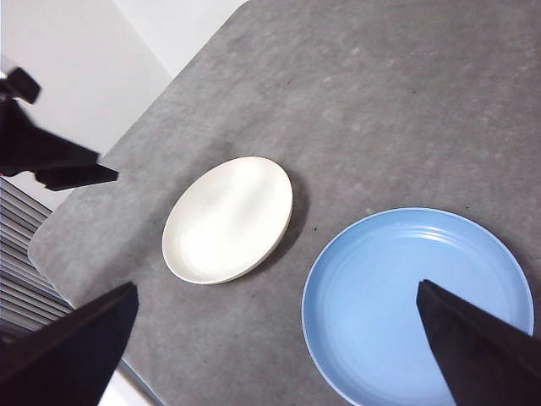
Q: What is the Euclidean distance from the gripper fingertips to the blue plate at [380, 296]? In cm, please. Answer in JSON.
A: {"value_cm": 28.0}
Q: Along the approach direction, how far is the white plate at [229, 218] past the fingertips? In cm, please. Answer in JSON.
A: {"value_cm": 37.9}
Q: How far does the white plate at [229, 218] sit to either side of the jaws? In cm, please. Answer in JSON. Positive means right.
A: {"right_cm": -6.6}
